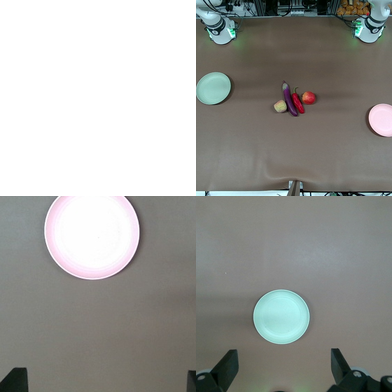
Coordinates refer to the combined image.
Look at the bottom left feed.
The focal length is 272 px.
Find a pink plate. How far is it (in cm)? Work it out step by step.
Pixel: (92, 231)
Edge pixels: (44, 231), (139, 231)
Size in the image = 139 − 44 = 95 px
Real size ≈ 19.8 cm
Depth = focal length × real size / size in the image = 272 × 19.8 / 95 = 56.7 cm
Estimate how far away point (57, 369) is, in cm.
63.9
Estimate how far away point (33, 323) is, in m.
0.62
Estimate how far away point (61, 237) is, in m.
0.58
